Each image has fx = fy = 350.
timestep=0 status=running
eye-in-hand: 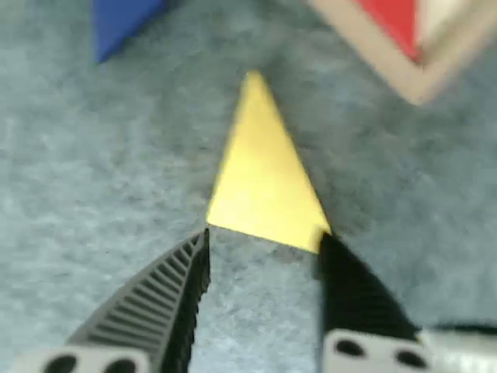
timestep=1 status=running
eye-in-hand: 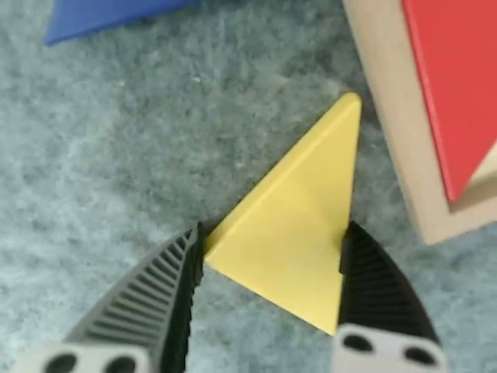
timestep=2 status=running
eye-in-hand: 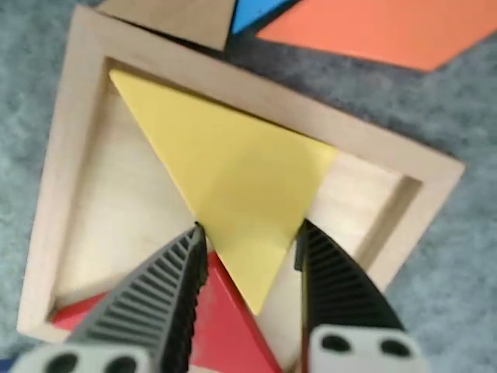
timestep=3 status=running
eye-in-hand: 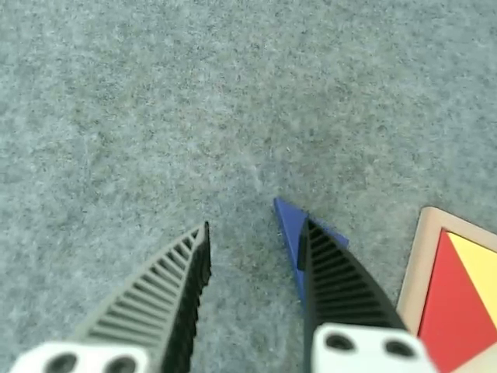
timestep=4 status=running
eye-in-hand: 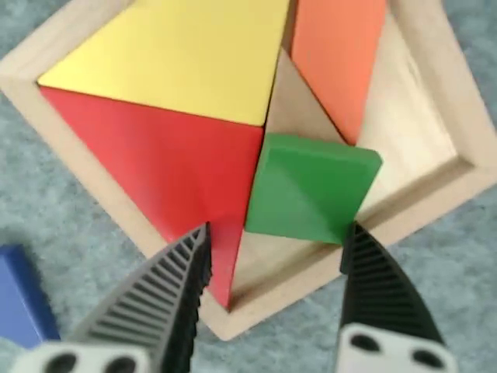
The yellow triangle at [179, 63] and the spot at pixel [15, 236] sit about 9 centimeters from each other.
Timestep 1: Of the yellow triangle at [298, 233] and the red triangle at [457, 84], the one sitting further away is the yellow triangle.
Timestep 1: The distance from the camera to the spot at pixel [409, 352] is 7 centimeters.
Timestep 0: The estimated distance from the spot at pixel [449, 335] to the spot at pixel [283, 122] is 16 centimeters.
